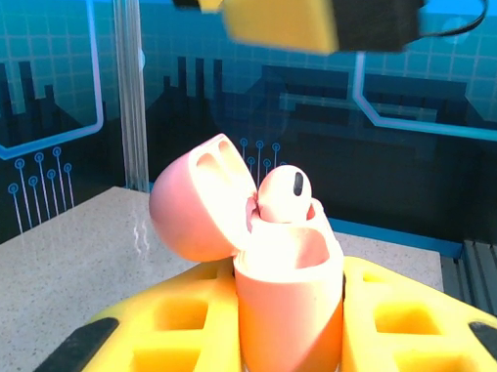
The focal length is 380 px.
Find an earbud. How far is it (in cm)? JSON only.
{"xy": [285, 192], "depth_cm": 9.6}
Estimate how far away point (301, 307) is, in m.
0.067
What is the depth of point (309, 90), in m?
0.741
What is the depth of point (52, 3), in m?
0.660
